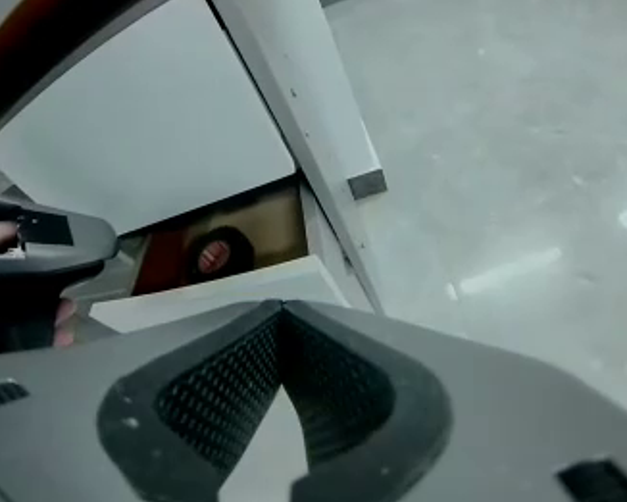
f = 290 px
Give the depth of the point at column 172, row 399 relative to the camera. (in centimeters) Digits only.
6.5
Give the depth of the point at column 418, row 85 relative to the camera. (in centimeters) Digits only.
101.0
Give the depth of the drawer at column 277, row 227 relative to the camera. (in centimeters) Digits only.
30.2
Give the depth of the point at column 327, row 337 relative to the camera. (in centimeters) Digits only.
9.2
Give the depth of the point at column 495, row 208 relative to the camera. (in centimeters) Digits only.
68.7
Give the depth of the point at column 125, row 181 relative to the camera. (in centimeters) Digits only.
16.1
